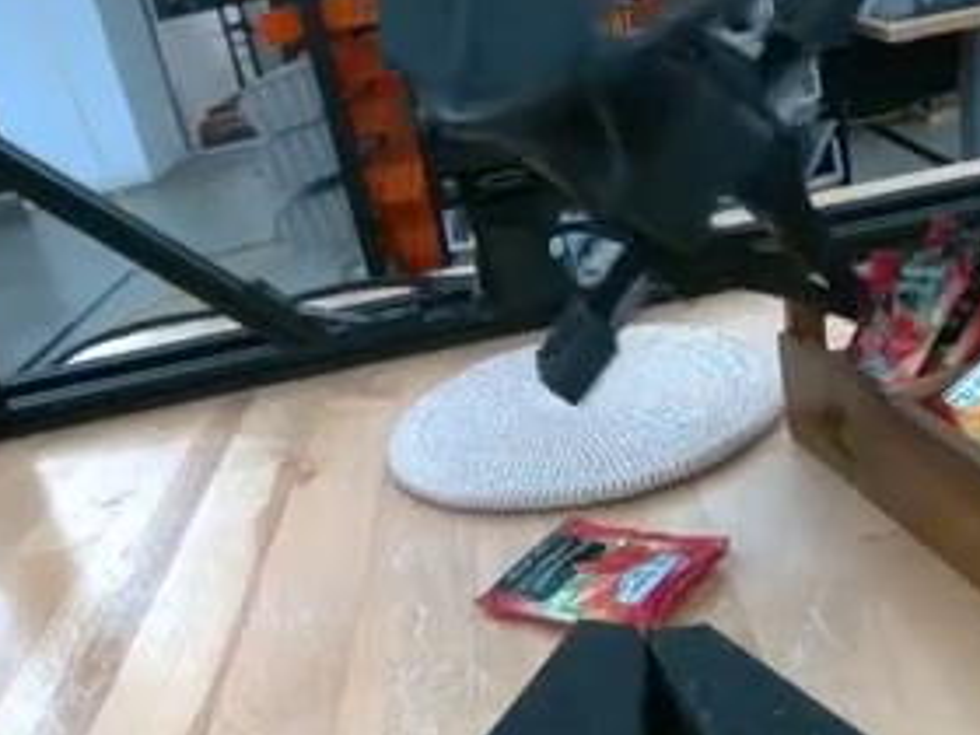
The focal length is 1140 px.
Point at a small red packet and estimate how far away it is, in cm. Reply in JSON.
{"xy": [603, 572], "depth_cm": 42.9}
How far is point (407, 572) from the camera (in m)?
0.46
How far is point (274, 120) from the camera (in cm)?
264.2
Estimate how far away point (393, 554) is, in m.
0.48
